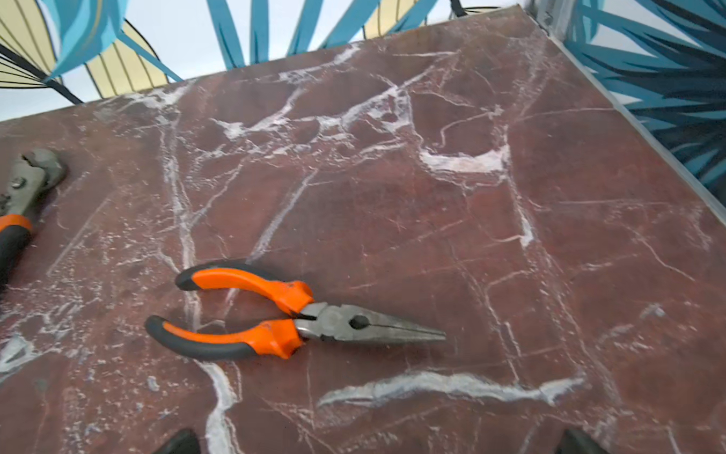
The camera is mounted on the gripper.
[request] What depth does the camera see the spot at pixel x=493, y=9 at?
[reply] 0.424 m
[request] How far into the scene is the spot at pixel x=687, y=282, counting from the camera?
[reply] 0.192 m
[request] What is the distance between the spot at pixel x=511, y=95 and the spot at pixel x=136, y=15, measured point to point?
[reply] 0.366 m
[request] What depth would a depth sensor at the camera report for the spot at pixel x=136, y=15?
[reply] 0.372 m
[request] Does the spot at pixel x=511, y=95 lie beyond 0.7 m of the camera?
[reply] no
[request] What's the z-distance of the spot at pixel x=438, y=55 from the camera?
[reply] 0.352 m
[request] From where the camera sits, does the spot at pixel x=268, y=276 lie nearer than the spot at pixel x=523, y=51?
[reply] yes
